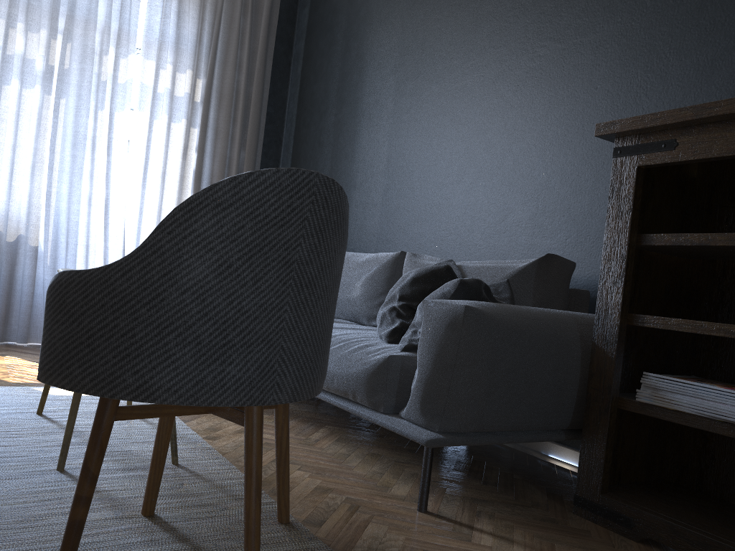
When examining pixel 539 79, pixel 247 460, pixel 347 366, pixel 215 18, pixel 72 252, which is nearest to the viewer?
pixel 247 460

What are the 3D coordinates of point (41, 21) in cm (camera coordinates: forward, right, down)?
(400, -205, -166)

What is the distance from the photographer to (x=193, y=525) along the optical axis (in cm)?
149

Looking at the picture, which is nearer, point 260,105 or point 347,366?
point 347,366

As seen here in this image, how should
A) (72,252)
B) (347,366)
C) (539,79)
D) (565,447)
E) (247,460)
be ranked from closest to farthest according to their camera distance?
1. (247,460)
2. (347,366)
3. (565,447)
4. (539,79)
5. (72,252)

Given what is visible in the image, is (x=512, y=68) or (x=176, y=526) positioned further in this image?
(x=512, y=68)

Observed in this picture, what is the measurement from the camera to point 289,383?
4.15ft

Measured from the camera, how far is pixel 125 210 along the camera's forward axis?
4.31 m

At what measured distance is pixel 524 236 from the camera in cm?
276

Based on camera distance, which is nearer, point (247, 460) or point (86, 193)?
point (247, 460)

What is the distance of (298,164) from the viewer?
480cm

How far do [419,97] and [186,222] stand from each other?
266 cm

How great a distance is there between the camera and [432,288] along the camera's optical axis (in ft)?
7.20

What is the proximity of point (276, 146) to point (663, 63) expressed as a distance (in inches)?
131

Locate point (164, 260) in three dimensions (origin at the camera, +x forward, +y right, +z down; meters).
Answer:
(1.12, -0.36, -0.05)

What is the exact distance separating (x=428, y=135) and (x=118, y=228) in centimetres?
221

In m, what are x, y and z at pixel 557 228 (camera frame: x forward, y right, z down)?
(2.61, 0.78, -0.23)

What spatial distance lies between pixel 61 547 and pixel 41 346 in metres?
0.38

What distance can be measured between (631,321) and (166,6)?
12.7 feet

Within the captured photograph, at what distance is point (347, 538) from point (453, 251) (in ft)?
6.13

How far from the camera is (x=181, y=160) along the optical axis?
4.50m

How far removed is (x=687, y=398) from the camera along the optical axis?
167 cm

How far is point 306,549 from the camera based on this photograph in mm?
1428
